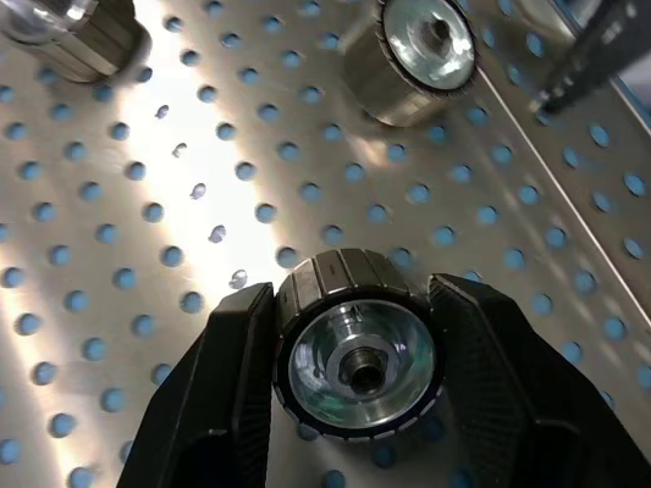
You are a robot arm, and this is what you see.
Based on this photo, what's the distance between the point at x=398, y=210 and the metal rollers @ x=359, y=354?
Close to 6 cm.
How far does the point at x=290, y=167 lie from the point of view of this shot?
It's 15 cm away.
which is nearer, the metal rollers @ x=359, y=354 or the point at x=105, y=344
The metal rollers @ x=359, y=354, by the look of it.
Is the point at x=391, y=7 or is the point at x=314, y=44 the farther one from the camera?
Probably the point at x=314, y=44.
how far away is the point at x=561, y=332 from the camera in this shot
15 cm or so.
